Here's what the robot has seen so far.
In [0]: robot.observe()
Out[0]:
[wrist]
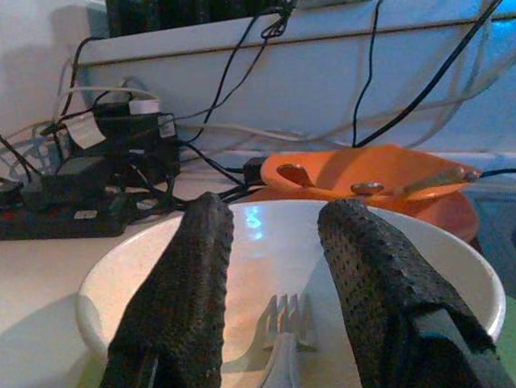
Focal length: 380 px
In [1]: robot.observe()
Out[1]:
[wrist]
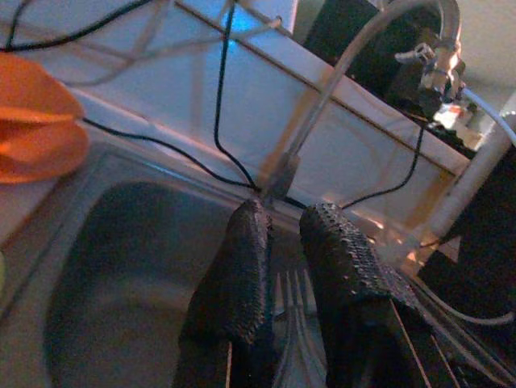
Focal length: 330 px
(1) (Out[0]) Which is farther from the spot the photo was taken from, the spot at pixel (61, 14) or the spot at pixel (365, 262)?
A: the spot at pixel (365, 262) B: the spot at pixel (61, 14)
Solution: B
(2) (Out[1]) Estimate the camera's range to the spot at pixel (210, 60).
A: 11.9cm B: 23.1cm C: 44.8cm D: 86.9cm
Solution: C
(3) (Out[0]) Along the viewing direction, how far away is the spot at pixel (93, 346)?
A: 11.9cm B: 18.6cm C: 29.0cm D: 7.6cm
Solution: A
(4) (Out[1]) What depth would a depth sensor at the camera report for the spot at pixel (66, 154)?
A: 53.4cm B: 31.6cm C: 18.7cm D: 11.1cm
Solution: B
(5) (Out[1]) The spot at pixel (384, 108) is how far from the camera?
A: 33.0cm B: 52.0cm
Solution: B
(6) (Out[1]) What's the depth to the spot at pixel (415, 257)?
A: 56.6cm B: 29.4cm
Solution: A
